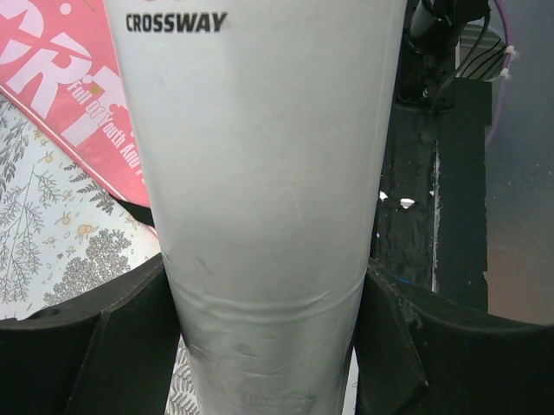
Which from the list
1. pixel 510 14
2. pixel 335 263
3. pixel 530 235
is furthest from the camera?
pixel 510 14

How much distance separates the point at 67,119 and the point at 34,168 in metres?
0.073

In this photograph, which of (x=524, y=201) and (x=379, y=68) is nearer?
(x=379, y=68)

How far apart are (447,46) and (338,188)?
0.444 meters

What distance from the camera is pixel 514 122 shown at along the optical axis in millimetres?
408

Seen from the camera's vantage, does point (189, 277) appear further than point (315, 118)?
Yes

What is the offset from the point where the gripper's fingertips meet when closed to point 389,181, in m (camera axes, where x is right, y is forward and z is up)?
(0.140, 0.243, 0.052)

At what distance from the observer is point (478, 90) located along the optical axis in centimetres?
42.2

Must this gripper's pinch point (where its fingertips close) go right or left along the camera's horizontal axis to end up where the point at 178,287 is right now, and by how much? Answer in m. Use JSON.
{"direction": "left", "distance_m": 0.026}

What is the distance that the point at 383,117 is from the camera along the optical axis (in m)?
0.077

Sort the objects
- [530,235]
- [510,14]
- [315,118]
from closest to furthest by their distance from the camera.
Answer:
[315,118] < [530,235] < [510,14]

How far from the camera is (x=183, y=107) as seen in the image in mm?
66

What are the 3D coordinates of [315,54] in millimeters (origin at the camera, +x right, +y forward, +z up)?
(8, 61, 28)

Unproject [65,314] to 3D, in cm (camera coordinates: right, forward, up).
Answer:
(-4.4, 7.2, -2.2)

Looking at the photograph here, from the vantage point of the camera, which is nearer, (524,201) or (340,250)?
(340,250)

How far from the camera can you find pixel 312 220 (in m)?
0.079

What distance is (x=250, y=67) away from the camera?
0.061m

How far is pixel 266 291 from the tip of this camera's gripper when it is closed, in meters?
0.064

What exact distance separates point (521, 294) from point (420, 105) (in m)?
0.240

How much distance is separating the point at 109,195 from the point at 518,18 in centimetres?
58.1

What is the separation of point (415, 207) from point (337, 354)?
1.029ft

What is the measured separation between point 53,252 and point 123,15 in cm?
39.4

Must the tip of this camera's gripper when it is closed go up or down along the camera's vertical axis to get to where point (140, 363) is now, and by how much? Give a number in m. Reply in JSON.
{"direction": "down", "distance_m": 0.025}

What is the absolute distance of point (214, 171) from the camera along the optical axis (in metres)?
0.071

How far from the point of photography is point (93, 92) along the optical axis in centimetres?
42.1

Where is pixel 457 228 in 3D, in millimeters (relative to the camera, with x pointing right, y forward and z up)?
(206, 371, -20)

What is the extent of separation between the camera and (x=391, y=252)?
367mm
